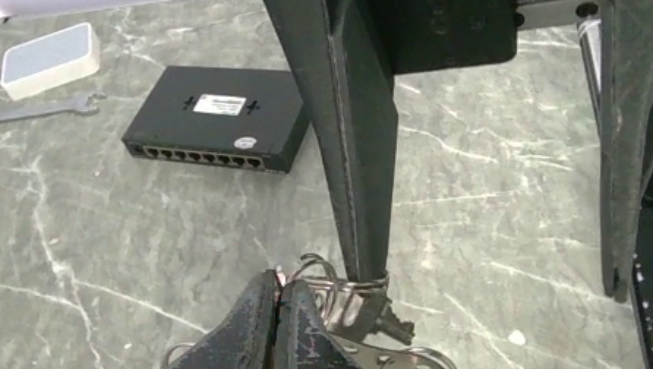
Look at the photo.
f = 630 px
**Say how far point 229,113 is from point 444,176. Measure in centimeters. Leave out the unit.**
19.7

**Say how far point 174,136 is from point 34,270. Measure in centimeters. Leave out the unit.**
16.4

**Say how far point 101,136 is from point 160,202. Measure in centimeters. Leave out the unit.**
12.1

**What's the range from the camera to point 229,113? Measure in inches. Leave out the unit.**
22.1

